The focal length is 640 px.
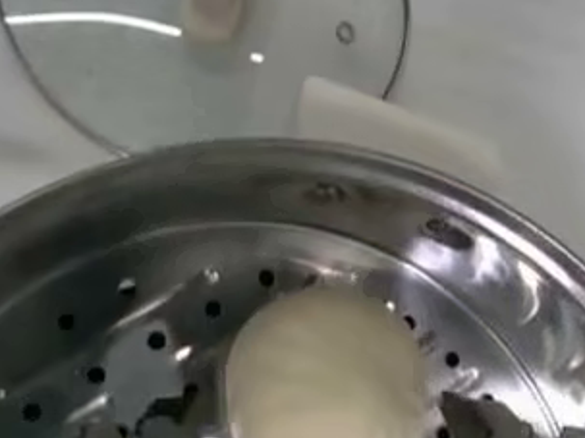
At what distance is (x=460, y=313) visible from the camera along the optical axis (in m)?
0.26

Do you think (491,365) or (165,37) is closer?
(491,365)

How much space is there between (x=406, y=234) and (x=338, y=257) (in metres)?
0.03

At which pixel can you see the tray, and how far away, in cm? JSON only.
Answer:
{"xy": [18, 400], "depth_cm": 24.5}

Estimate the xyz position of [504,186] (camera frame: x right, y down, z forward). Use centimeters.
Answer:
(15.0, -2.3, 45.3)

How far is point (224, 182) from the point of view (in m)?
0.26

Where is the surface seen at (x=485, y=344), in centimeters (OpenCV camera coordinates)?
(7.9, 5.1, 25.7)

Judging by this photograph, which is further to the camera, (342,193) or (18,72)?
(18,72)

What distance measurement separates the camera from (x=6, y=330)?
0.807 ft

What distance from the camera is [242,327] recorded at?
0.26 metres

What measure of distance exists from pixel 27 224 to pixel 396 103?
0.931 feet

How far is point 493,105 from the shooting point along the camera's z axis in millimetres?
471

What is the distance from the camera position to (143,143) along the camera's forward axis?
0.41 metres

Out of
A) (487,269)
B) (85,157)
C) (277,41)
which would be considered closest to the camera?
(487,269)

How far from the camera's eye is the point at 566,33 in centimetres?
50.6

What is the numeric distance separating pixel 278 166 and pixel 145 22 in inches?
8.88

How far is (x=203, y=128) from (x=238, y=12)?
0.259 ft

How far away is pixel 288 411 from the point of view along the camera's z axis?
0.653 ft
